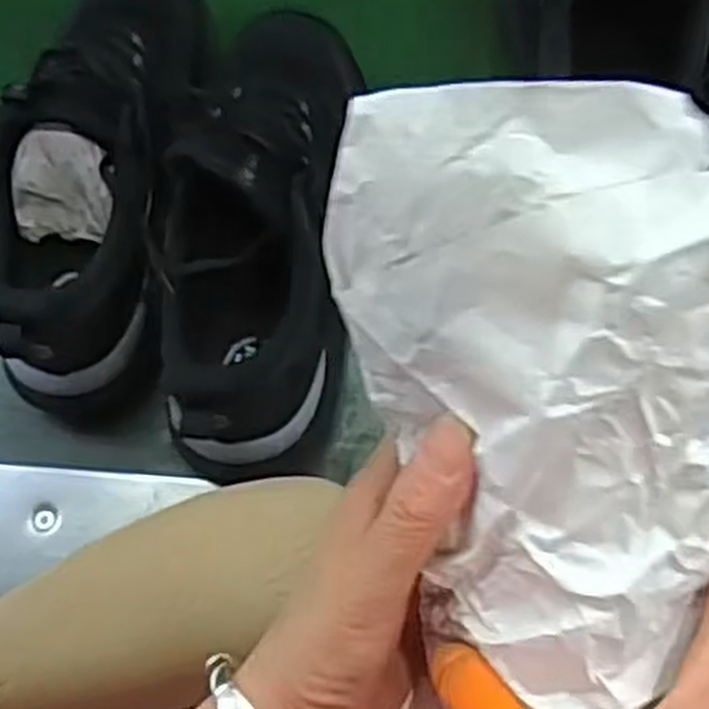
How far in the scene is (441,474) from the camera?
0.269 m

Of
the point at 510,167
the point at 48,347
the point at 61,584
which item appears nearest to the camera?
the point at 510,167

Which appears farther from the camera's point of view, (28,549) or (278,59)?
(278,59)

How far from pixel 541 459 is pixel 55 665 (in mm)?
276

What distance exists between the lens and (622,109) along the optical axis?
240 mm

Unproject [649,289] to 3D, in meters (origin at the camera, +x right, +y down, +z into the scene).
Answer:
(0.074, -0.016, 0.237)

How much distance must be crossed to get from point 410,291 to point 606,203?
5.7 cm

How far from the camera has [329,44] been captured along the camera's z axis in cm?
65.0

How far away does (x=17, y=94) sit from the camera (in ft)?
1.657

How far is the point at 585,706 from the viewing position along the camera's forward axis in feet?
0.875

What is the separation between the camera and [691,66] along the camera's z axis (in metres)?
0.583

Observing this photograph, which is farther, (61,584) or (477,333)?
(61,584)

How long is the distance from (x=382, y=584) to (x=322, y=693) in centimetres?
3.9

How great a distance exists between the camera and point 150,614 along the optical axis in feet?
1.505

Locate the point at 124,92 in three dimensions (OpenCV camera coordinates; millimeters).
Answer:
(-135, -154, 557)

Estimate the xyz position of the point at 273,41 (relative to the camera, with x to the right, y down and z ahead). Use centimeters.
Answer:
(-5.7, -22.0, 66.7)

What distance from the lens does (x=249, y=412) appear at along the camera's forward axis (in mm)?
533

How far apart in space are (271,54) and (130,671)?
0.420 m

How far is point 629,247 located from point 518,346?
38 millimetres

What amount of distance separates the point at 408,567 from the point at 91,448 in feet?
1.264

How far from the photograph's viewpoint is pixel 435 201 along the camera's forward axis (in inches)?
9.78

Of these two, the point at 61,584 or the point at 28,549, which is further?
the point at 28,549

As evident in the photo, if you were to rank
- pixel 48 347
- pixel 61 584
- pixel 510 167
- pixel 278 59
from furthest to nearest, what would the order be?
pixel 278 59 > pixel 48 347 > pixel 61 584 > pixel 510 167
